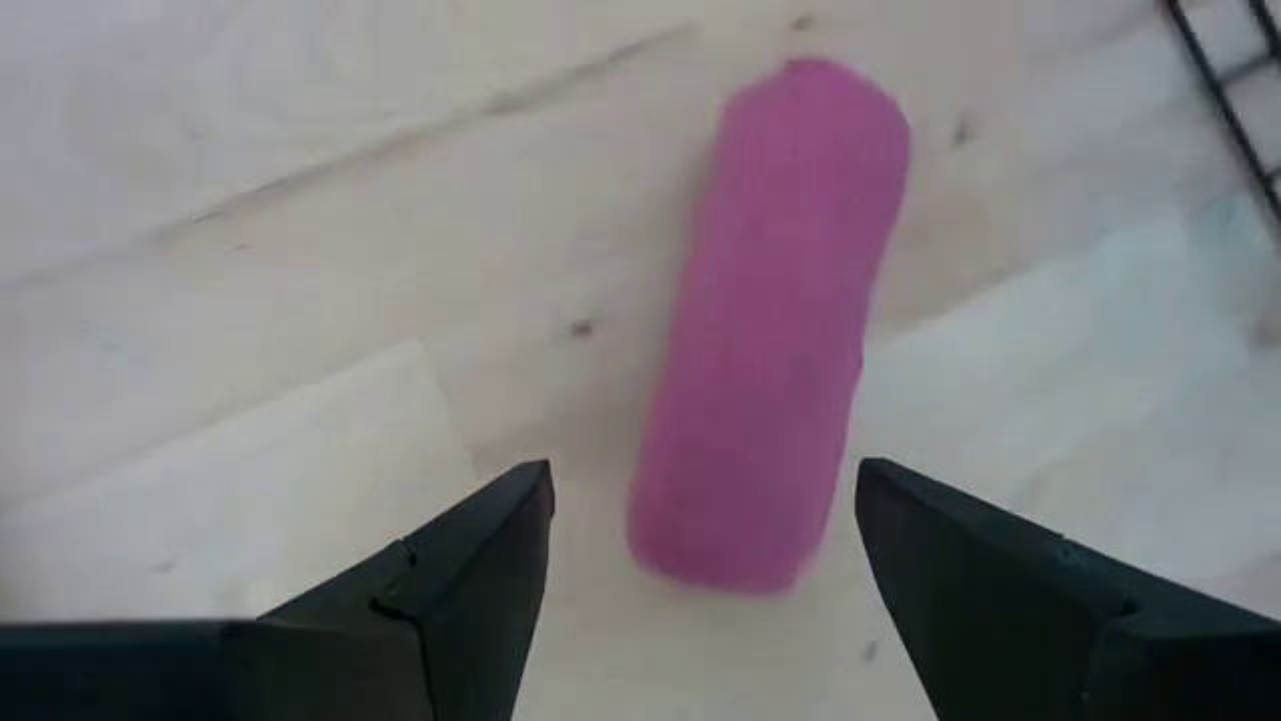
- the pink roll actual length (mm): 129
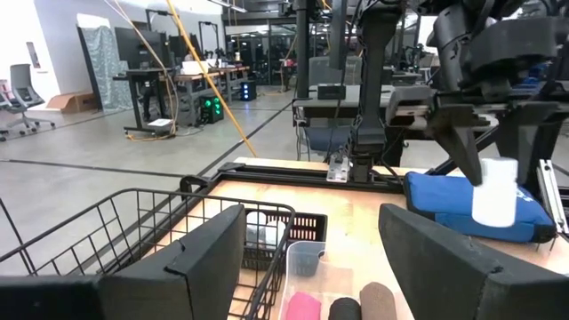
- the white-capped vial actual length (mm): 62
